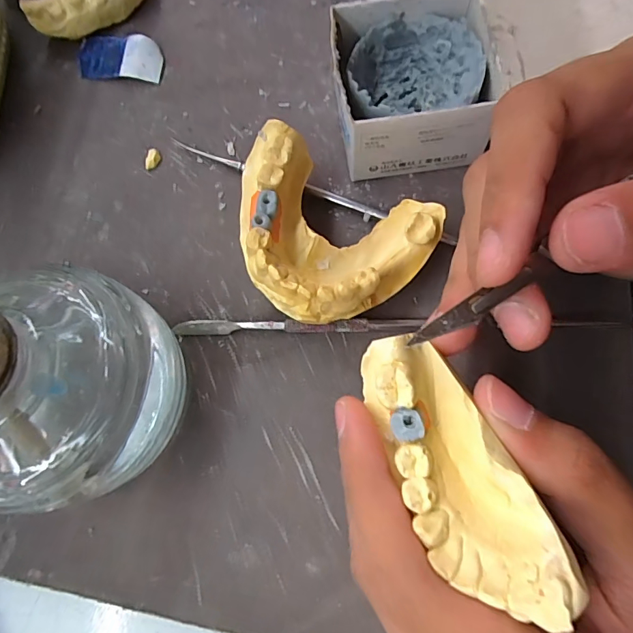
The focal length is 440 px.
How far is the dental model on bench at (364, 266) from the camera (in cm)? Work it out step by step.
Opposite edges: (246, 159), (430, 256)
Physical size ≈ 7.5 cm
Apparent size = √((430 − 246)² + (256 − 159)²) = 208 px
Distance = focal length × physical size ÷ apparent size = 440 × 7.5 ÷ 208 = 15.9 cm
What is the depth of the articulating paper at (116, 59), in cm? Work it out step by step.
Opposite edges: (78, 54), (164, 60)
Physical size ≈ 4.0 cm
Apparent size = √((164 − 78)² + (60 − 54)²) = 86 px
Distance = focal length × physical size ÷ apparent size = 440 × 4.0 ÷ 86 = 20.5 cm
